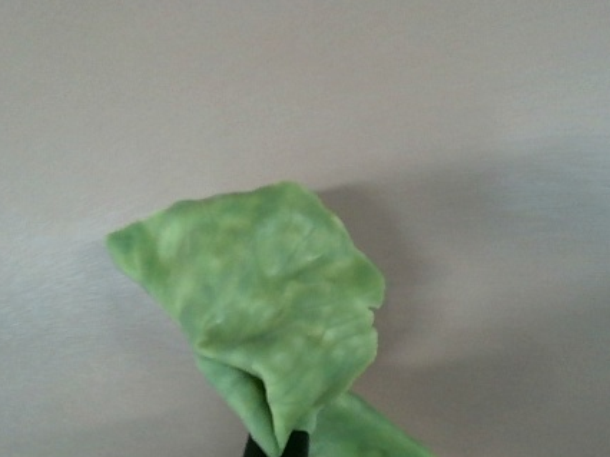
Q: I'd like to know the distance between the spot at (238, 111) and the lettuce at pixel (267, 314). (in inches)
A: That's roughly 3.3 inches.
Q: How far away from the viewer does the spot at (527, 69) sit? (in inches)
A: I'd estimate 8.0 inches.
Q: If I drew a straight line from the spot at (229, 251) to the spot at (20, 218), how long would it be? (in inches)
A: Somewhere around 3.8 inches.
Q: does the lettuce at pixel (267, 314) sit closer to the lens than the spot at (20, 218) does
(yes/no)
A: yes
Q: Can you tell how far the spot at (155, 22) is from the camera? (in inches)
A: Depth: 8.2 inches.
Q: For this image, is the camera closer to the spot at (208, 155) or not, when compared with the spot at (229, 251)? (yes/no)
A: no
